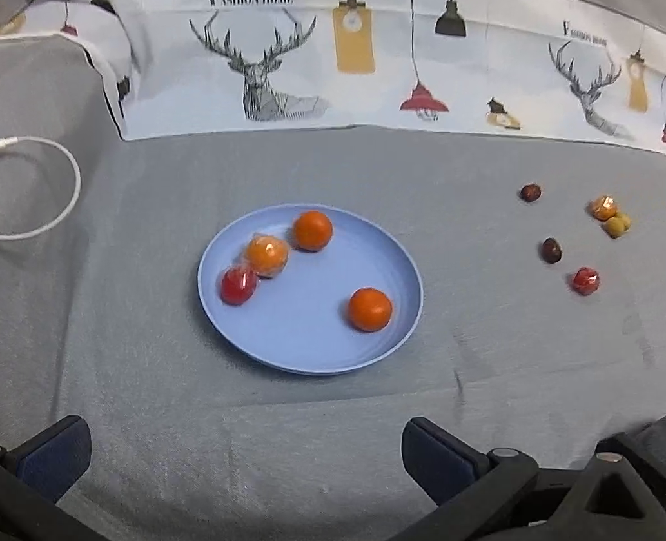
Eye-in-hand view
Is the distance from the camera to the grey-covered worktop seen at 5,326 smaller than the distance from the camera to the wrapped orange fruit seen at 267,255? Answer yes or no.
Yes.
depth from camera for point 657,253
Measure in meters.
Approx. 0.566m.
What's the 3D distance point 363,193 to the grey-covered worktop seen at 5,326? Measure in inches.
Approx. 16.3in.
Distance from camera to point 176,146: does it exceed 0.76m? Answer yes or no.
No.
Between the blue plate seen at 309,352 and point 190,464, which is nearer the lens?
Point 190,464.
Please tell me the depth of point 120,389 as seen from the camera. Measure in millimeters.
Approx. 348mm.
